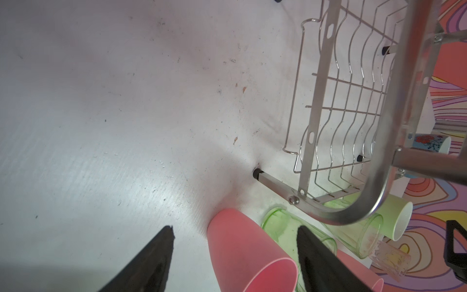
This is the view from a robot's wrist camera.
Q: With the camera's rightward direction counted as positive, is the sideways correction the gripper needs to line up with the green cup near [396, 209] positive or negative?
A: Positive.
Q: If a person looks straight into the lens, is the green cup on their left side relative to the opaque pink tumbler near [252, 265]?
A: Yes.
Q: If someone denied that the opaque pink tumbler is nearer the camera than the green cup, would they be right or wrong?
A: Wrong.
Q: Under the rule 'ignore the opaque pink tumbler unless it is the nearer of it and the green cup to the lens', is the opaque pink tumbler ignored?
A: No.
